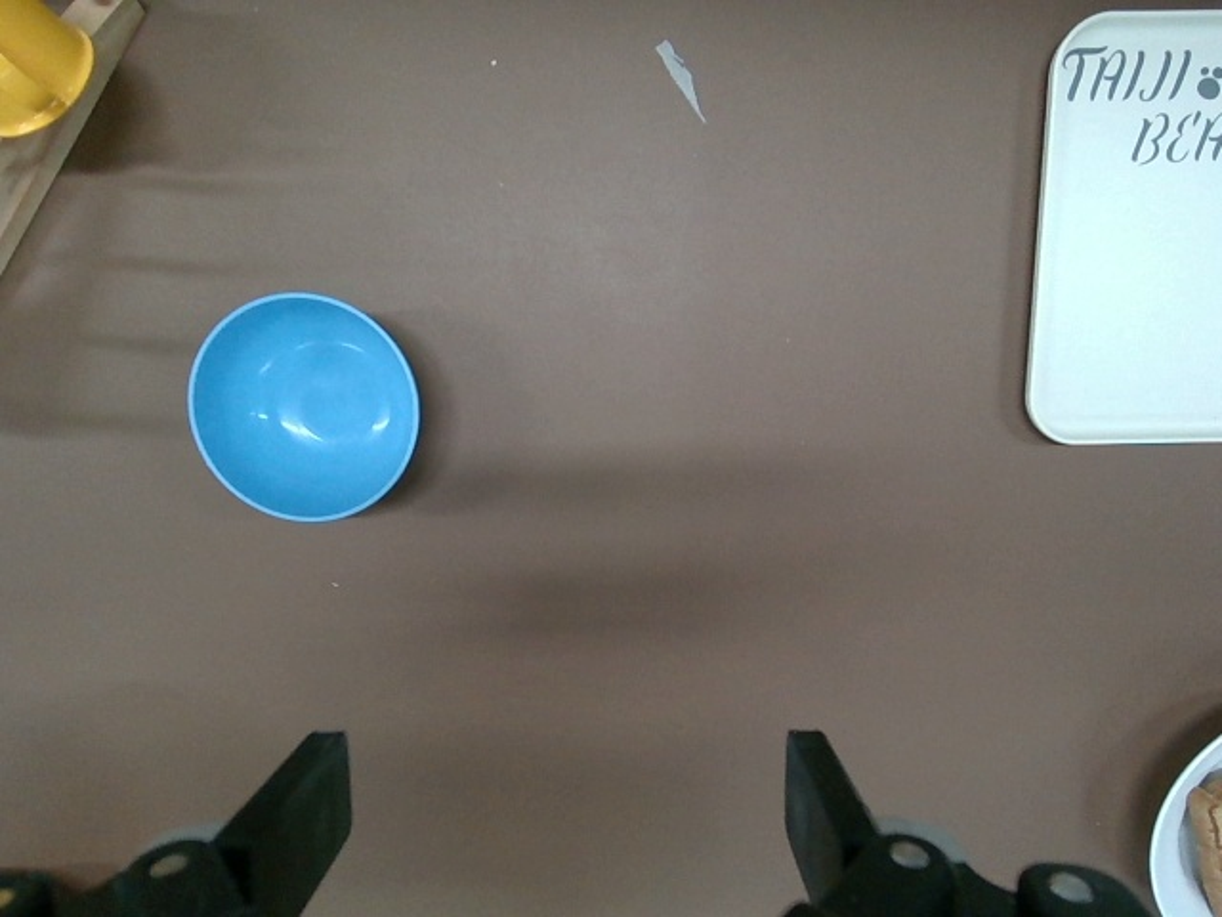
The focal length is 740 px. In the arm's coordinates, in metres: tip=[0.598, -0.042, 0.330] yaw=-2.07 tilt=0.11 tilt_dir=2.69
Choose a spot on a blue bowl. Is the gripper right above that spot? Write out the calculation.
Blue bowl: pixel (302, 400)
Where the gripper would land: (598, 463)
Offset right in the image: about -0.188 m
Offset up in the image: about 0.048 m
Image right, in the arm's axes = (cos(yaw), sin(yaw)) = (cos(-2.07), sin(-2.07)) = (-0.479, -0.878)
Image up, in the arm's axes = (-sin(yaw), cos(yaw)) = (0.878, -0.479)
Move = offset right * image right + offset up * image up = -0.188 * (-0.479, -0.878) + 0.048 * (0.878, -0.479) = (0.132, 0.142) m
Target = tip + move = (0.598, -0.042) + (0.132, 0.142) = (0.730, 0.100) m
Distance to move = sqrt(0.132^2 + 0.142^2) = 0.194 m
Lined up (within 0.02 m)? 0.194 >= 0.02, so no
